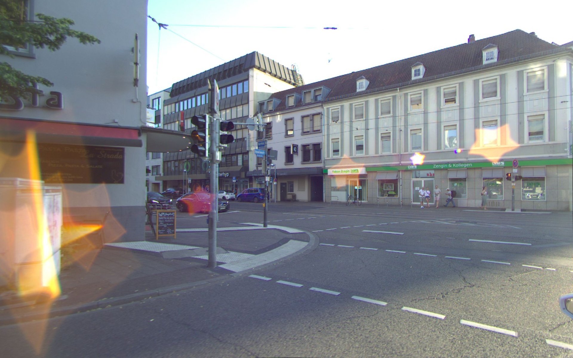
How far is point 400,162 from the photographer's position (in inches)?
1134

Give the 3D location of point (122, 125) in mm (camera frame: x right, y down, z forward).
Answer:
(-4633, -1498, 8197)

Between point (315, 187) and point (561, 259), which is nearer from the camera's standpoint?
point (561, 259)

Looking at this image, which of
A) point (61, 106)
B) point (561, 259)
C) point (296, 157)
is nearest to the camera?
point (561, 259)

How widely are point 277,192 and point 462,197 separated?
21664 mm

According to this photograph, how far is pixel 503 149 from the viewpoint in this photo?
23824 millimetres

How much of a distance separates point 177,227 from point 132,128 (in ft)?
13.8

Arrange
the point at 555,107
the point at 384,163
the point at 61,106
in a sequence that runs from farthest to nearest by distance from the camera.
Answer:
1. the point at 384,163
2. the point at 555,107
3. the point at 61,106

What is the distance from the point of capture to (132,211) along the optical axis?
332 inches

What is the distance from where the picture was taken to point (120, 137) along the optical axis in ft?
21.8

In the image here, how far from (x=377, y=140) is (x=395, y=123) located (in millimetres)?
2399

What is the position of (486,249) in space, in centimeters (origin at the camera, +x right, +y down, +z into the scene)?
(484, 160, 721)

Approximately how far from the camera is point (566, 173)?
21.7 meters

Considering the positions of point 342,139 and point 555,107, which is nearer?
point 555,107

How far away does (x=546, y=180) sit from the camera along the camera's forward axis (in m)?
22.1

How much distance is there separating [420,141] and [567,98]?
10.5 metres

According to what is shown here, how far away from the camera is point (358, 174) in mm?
33495

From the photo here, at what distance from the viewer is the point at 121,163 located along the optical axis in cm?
834

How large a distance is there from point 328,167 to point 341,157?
1737 mm

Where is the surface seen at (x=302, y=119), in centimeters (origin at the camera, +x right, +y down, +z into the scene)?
(169, -728, 3625)

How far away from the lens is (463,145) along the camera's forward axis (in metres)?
25.5

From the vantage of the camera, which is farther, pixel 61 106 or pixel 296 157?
pixel 296 157

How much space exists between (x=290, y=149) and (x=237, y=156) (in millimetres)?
10954
